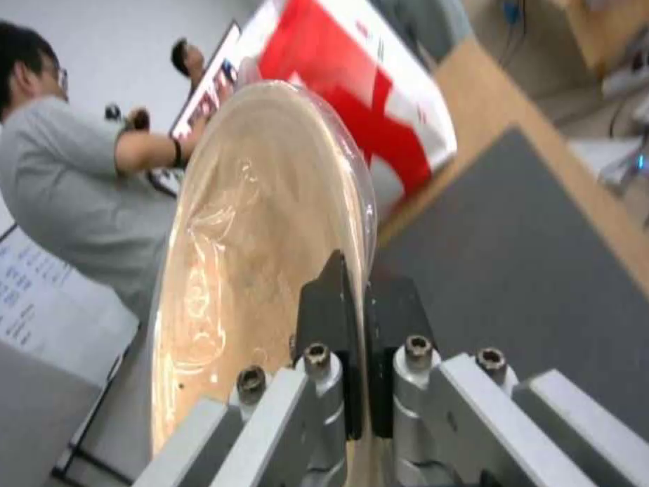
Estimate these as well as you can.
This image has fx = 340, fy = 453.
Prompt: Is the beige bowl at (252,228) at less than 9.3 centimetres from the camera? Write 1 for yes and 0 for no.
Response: 0

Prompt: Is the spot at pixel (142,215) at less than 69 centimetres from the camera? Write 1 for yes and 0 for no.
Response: 0

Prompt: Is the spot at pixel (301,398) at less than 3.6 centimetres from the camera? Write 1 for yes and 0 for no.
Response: 0

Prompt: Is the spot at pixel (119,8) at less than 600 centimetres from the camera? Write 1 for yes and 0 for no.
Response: 1

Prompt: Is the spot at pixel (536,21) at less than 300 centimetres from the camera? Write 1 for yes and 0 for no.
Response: 1

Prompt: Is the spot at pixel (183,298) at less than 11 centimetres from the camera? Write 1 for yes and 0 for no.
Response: 0

